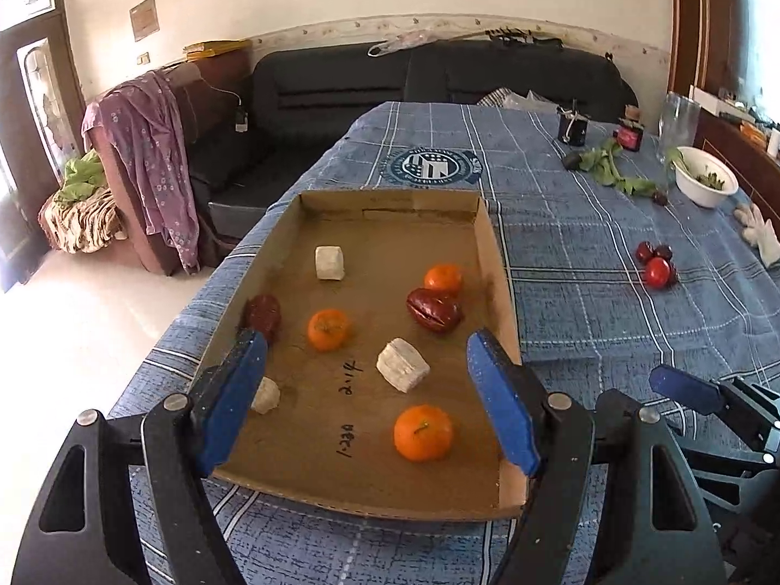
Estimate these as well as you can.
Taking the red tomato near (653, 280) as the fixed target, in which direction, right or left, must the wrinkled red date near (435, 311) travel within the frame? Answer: Right.
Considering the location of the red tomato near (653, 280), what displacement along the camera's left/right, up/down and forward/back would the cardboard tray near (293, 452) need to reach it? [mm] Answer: Right by 339 mm / up by 97 mm / forward by 65 mm.
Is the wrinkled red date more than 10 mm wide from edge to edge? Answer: Yep.
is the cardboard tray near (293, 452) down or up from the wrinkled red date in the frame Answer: Down.
